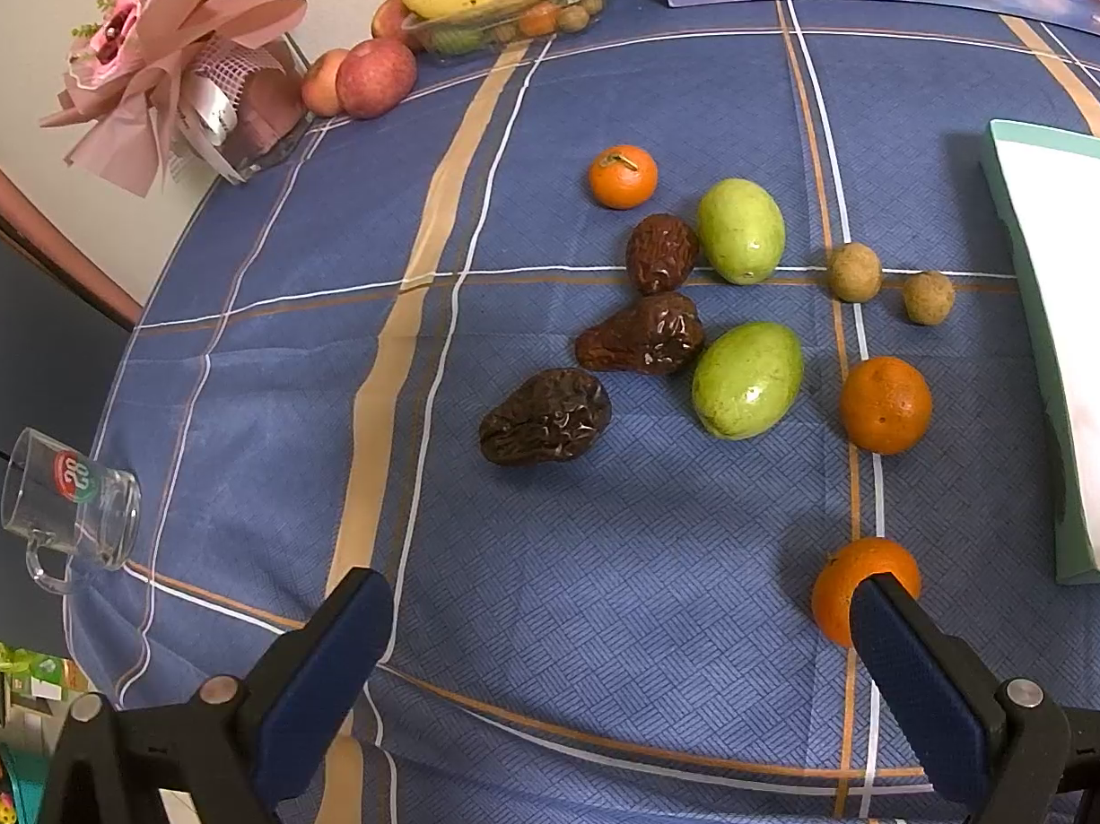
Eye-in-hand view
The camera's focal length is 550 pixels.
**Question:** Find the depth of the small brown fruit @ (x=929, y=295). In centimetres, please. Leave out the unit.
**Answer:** 19.7

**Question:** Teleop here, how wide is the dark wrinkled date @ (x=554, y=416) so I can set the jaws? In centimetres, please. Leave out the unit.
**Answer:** 3.5

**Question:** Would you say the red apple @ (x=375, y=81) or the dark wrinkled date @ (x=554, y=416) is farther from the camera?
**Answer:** red apple

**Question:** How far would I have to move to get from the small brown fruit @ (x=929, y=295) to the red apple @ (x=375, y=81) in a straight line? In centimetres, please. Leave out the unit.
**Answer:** 44.5

